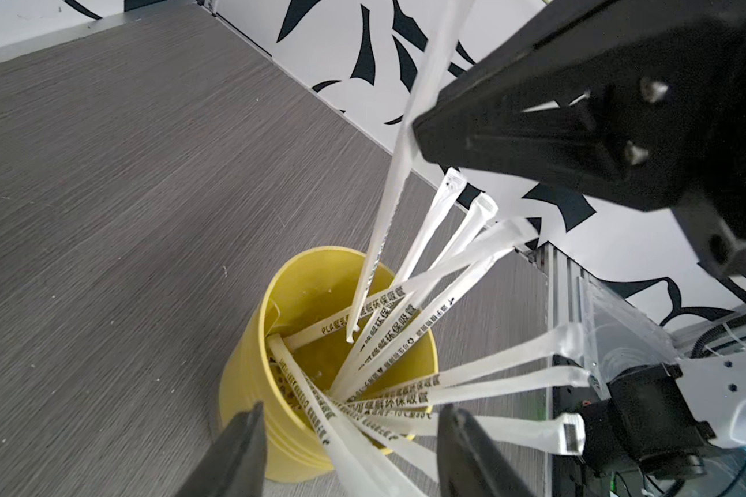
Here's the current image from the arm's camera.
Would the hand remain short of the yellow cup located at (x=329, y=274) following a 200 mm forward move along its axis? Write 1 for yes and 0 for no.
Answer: 0
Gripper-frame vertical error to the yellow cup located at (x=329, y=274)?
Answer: 68 mm down
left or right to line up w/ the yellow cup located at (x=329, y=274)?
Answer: Left!
